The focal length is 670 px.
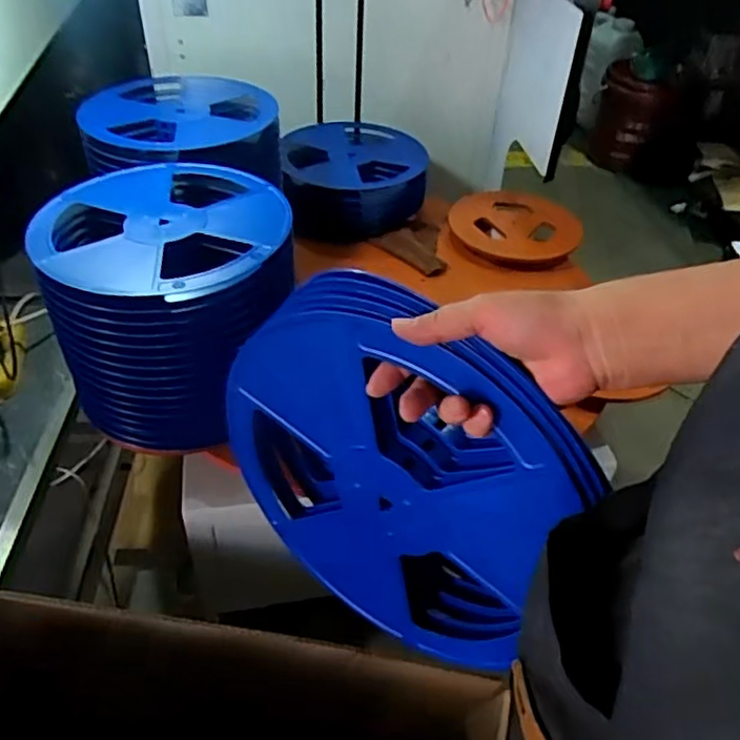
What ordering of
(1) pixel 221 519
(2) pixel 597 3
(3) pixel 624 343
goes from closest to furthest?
1. (3) pixel 624 343
2. (1) pixel 221 519
3. (2) pixel 597 3

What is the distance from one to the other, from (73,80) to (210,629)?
1.647 m

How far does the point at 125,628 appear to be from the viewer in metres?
0.639

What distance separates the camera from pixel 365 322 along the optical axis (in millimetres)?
434

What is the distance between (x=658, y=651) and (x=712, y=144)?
272.3 cm

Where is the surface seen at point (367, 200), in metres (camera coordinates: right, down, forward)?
(-0.005, -0.344, 1.359)

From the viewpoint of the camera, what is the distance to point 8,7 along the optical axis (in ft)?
3.655

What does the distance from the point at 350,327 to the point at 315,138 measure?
1.162 metres

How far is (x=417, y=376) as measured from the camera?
434mm

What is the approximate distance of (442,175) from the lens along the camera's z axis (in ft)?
5.556

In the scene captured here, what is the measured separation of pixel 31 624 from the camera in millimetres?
619

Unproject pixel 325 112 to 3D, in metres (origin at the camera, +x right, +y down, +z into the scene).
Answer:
(-0.111, -0.640, 1.672)

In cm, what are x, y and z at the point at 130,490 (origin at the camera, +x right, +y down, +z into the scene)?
(-50.6, 25.5, 142.1)

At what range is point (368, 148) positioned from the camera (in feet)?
4.728

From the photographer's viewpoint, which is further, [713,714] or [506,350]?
[506,350]

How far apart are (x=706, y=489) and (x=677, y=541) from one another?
0.072 feet

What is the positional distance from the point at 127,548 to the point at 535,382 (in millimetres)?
1153

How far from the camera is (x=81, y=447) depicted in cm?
150.8

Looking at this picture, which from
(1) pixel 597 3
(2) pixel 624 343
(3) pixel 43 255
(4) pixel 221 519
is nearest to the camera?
(2) pixel 624 343

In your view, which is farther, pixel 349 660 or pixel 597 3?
pixel 597 3

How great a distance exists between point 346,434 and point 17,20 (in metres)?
1.075

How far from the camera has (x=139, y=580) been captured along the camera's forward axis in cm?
138.0

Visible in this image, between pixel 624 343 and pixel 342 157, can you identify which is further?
pixel 342 157
